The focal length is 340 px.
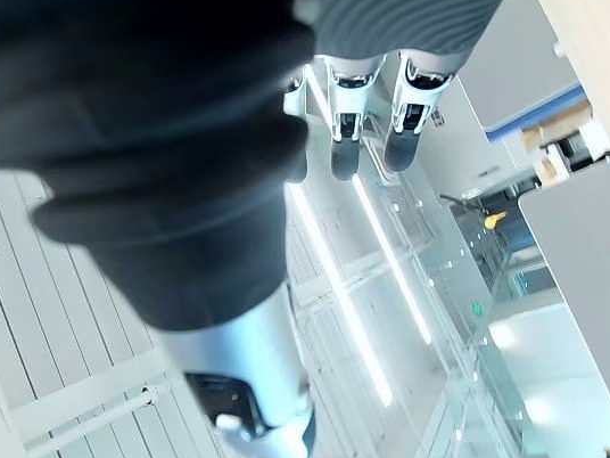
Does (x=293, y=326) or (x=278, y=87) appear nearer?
(x=278, y=87)

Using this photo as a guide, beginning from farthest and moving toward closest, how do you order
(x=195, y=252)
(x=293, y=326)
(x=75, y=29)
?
(x=293, y=326) > (x=195, y=252) > (x=75, y=29)

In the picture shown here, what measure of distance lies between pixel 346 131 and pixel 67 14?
135 mm

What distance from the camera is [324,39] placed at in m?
0.08

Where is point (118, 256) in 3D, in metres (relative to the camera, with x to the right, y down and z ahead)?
(-0.039, 0.006, 0.073)

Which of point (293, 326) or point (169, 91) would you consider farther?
point (293, 326)

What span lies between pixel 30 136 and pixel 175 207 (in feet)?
0.08

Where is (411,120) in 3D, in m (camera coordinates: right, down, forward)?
(0.045, -0.046, 0.152)

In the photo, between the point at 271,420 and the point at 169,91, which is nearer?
the point at 169,91

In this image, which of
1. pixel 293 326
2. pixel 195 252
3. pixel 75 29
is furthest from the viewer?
pixel 293 326

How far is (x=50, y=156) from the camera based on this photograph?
0.06 metres

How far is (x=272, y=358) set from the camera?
0.10m

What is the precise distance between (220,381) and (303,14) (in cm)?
9.1

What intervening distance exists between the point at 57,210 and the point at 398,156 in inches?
5.76

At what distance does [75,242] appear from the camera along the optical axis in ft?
0.22

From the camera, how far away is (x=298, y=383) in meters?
0.12

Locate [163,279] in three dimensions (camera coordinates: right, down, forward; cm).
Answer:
(-3.1, 1.1, 7.5)

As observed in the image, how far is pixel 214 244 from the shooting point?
70 millimetres

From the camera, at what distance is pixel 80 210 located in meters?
0.06

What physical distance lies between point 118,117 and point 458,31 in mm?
84

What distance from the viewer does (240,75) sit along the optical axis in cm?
5.7

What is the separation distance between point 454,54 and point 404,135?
59 millimetres

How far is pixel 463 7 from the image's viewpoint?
0.09 meters
